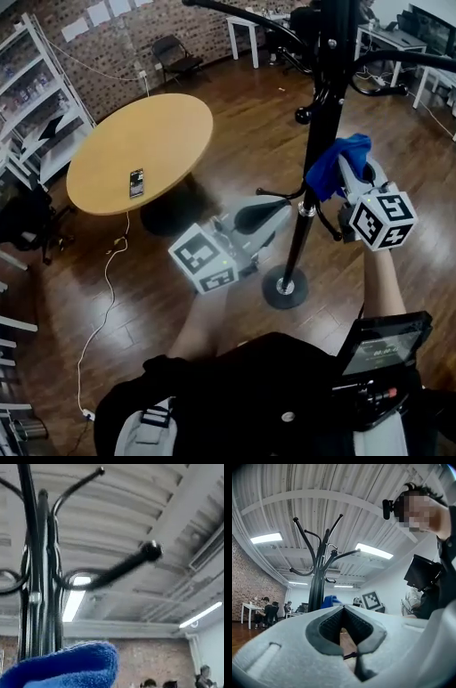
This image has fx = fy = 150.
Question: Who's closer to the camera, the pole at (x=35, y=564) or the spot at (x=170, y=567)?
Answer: pole at (x=35, y=564)

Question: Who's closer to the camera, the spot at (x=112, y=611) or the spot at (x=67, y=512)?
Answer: spot at (x=67, y=512)

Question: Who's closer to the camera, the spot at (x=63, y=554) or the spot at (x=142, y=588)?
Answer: spot at (x=63, y=554)

